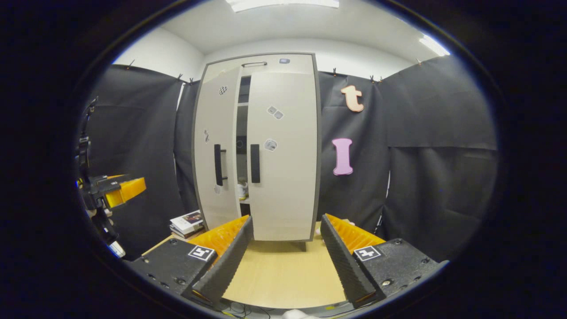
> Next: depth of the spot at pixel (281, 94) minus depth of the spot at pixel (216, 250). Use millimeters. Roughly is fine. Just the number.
381
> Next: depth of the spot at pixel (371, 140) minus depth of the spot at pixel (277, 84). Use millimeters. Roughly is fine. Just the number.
533
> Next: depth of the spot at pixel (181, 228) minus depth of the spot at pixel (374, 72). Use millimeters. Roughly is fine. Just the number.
-383
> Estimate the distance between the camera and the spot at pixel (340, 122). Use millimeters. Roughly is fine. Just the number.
1015
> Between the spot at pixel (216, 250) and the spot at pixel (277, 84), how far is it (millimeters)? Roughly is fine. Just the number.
547
